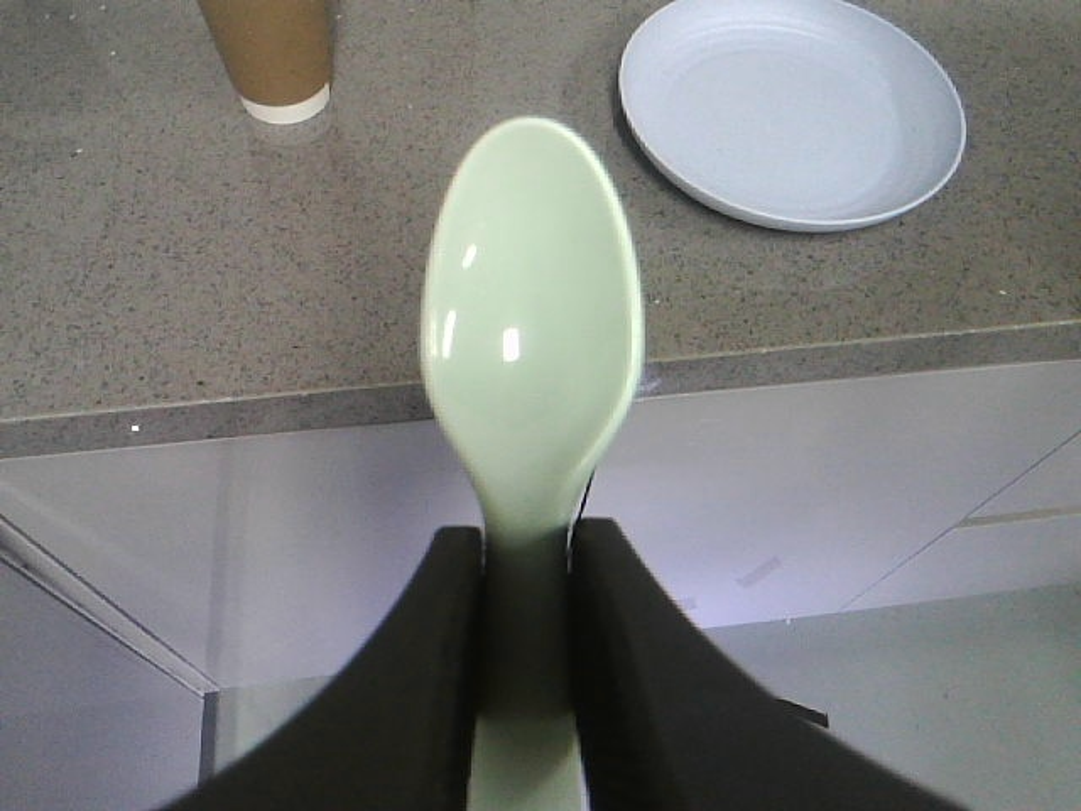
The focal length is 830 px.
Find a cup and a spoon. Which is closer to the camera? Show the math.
Cup: at (272, 43), depth ≈ 48.7 cm
Spoon: at (531, 320), depth ≈ 12.4 cm
Depths: 12.4 < 48.7
Closer to the camera: spoon
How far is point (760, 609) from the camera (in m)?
1.054
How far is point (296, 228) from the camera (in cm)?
50.1
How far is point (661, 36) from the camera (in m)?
0.574
